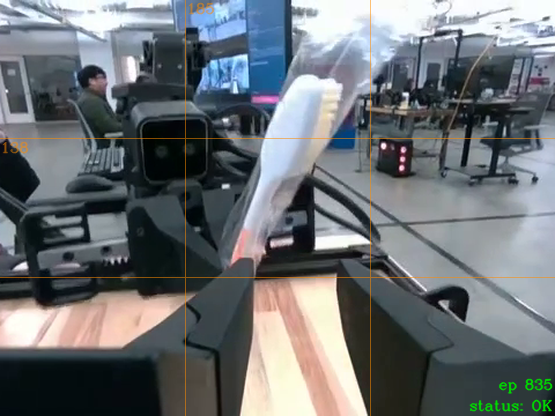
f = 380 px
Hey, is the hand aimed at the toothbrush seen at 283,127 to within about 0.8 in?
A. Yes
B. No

B

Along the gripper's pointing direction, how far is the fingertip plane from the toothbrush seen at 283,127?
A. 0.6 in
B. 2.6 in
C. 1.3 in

A

